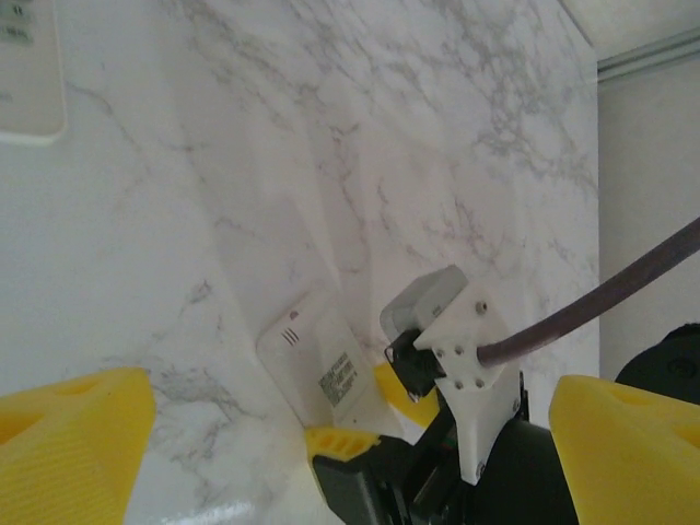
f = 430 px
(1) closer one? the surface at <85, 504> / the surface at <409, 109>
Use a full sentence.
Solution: For the surface at <85, 504> versus the surface at <409, 109>, closer to the camera is the surface at <85, 504>.
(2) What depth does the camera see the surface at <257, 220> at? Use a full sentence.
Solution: The estimated depth of the surface at <257, 220> from the camera is 9.3 in.
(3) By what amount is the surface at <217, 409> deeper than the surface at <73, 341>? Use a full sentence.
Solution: The depth gap between the surface at <73, 341> and the farther surface at <217, 409> is 1.7 in.
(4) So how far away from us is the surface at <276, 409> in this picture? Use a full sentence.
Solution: Along the camera's viewing axis, the surface at <276, 409> is 9.4 in out.
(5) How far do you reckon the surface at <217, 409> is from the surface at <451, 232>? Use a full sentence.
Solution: Between the surface at <217, 409> and the surface at <451, 232>, the distance is 9.5 in.
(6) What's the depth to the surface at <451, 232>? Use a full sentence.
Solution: The distance between the lens and the surface at <451, 232> is 14.6 in.
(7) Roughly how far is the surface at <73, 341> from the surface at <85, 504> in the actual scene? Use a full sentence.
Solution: The segment joining the surface at <73, 341> and the surface at <85, 504> has a length of 4.8 in.
